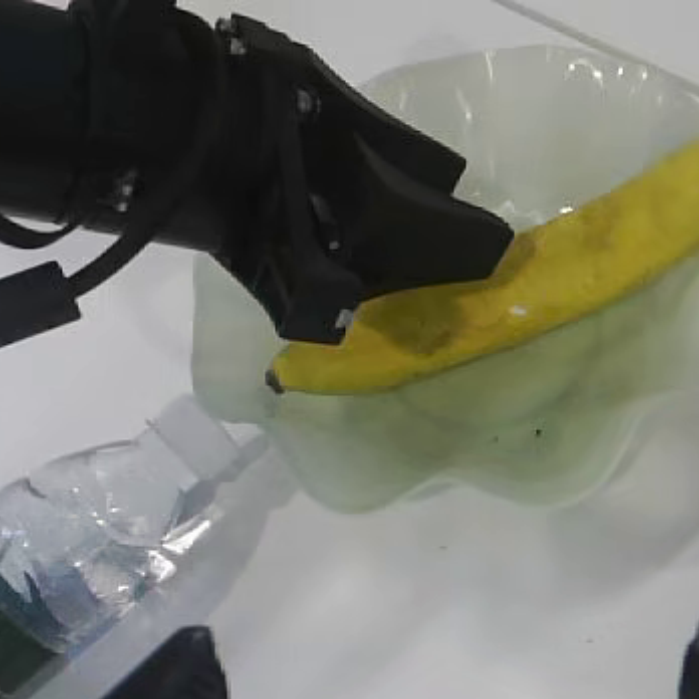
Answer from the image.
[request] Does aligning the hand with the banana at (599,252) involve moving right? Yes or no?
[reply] Yes.
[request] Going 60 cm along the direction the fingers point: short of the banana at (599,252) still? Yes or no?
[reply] No.
